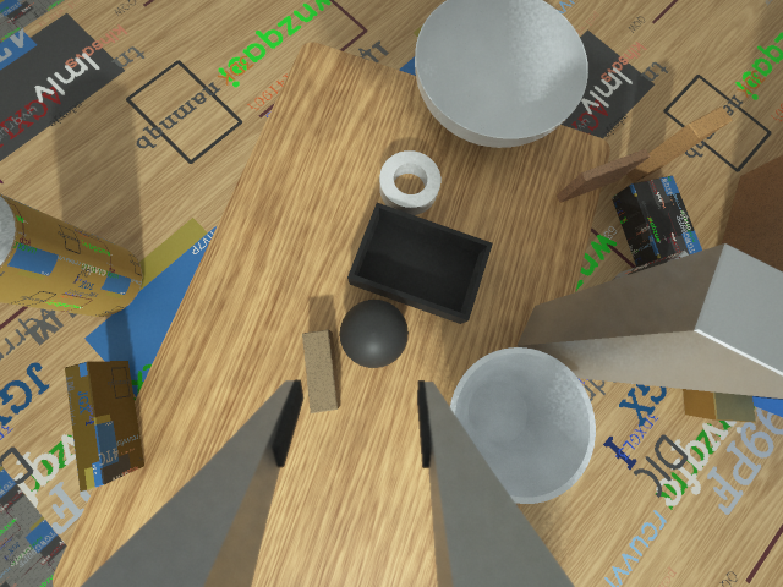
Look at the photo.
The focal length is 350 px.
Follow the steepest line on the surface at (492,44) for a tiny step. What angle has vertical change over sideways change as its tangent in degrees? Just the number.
32

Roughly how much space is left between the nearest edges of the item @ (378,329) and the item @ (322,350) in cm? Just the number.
1

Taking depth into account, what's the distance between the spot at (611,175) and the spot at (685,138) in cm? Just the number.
6

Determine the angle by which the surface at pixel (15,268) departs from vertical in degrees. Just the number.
0

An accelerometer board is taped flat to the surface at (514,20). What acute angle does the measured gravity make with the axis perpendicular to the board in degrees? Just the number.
56

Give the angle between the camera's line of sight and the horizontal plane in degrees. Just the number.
79

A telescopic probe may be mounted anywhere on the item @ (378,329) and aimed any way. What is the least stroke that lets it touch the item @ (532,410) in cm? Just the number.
5

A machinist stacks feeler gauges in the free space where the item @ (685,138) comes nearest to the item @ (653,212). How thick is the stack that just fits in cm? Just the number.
1

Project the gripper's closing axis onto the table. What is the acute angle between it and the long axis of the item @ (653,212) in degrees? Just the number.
77

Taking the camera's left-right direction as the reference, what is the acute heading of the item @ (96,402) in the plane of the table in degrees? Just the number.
74

